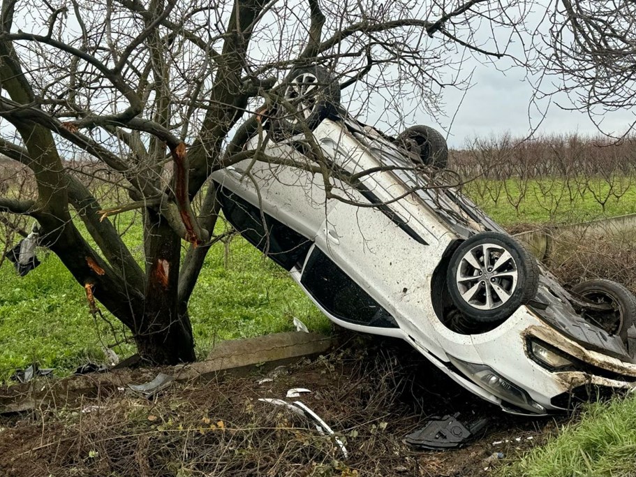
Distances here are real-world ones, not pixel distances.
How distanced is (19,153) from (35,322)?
3.91 meters

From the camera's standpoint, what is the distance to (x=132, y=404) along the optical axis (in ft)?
13.8

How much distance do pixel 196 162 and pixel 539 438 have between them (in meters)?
3.35

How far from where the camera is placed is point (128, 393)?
457 cm

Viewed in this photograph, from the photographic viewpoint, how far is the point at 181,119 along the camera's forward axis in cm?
471

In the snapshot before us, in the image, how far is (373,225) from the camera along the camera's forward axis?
16.1ft

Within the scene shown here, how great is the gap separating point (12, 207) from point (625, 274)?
6.43m

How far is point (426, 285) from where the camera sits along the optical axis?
15.1 feet

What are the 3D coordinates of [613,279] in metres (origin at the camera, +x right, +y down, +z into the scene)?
(3.47, 0.48, 7.30)

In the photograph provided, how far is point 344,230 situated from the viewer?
16.5ft

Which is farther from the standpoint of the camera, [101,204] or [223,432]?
[101,204]

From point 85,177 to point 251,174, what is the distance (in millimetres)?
1462

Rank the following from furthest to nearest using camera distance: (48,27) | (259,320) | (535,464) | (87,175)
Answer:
(259,320) → (87,175) → (48,27) → (535,464)

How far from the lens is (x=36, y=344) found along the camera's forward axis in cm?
704

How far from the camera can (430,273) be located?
4615 mm

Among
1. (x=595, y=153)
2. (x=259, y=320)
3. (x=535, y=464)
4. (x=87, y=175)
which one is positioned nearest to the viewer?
(x=535, y=464)

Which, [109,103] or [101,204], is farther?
[101,204]

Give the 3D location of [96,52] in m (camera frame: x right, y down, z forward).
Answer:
(-1.60, -1.35, 4.71)

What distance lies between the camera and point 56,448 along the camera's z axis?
12.4 ft

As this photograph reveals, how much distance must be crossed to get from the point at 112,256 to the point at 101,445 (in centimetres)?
223

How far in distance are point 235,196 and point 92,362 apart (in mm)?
2203

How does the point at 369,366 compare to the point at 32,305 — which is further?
the point at 32,305

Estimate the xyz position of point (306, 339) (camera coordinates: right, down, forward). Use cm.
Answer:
(-11, 94, 594)
